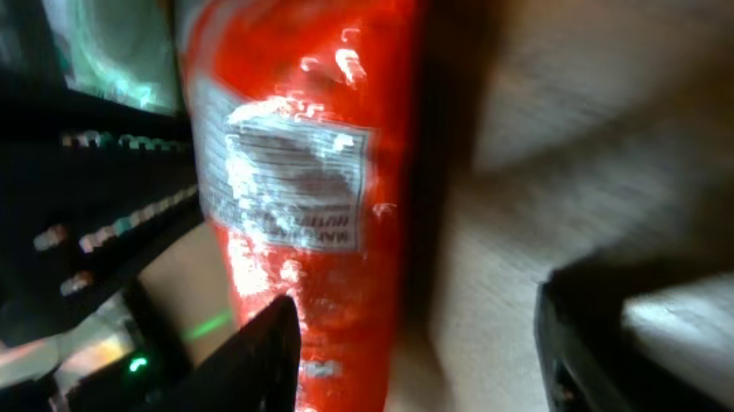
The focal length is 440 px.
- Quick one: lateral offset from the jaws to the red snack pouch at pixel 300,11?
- Left: 2.1 cm
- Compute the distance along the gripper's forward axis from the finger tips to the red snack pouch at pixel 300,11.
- 1.8 cm
